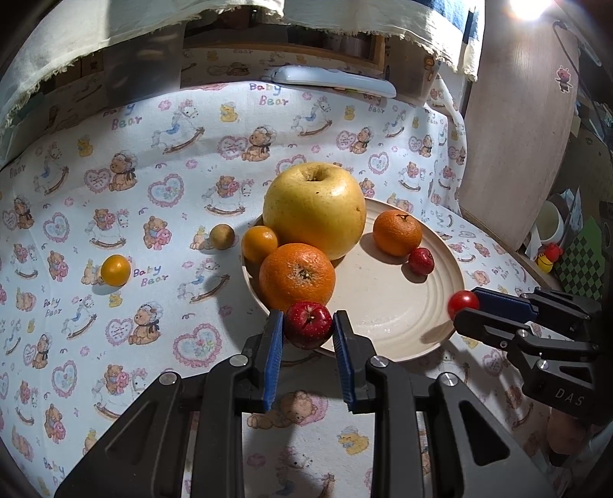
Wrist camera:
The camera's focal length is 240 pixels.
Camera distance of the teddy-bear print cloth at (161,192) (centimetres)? Maybe 18.5 cm.
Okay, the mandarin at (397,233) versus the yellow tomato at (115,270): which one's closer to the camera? I'd say the yellow tomato.
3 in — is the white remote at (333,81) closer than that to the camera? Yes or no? No
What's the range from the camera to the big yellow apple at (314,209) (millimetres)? The big yellow apple at (314,209) sits about 156 mm away.
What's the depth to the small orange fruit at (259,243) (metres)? Roughly 0.160 m.
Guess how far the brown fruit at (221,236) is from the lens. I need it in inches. Somewhere near 8.0 in.
